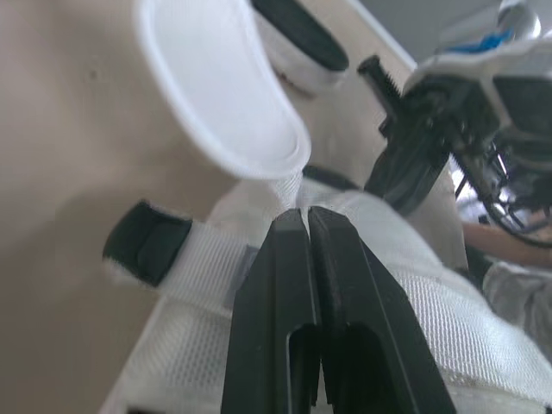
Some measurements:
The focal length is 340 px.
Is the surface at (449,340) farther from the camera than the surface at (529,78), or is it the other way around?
the surface at (529,78)
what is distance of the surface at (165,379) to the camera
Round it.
about 7cm
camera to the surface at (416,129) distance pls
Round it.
about 20cm
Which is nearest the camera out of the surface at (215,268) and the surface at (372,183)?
the surface at (215,268)
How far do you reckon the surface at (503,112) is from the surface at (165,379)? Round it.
about 20cm
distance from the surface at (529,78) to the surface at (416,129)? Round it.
about 6cm
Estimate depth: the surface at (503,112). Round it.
about 18cm
